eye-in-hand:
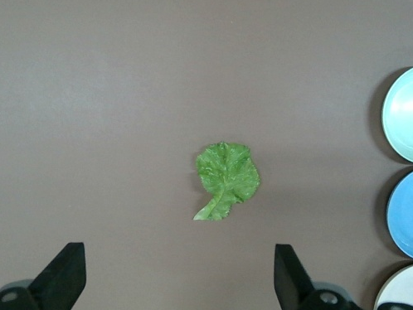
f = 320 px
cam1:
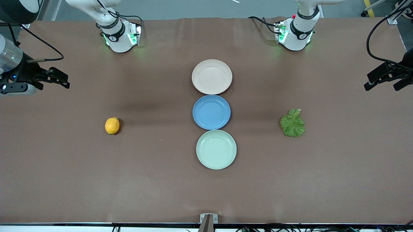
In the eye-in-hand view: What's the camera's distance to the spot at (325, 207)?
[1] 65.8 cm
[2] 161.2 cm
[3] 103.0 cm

[1] 65.8 cm

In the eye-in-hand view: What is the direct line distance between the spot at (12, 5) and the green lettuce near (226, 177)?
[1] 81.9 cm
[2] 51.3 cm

[2] 51.3 cm

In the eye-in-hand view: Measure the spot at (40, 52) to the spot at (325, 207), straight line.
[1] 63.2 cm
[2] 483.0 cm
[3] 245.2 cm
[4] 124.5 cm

[1] 63.2 cm

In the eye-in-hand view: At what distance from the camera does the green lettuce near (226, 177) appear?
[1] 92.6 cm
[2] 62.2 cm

[2] 62.2 cm

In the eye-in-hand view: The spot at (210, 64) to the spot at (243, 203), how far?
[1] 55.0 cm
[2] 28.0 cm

[2] 28.0 cm

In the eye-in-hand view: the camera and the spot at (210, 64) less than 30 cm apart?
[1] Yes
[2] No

[2] No

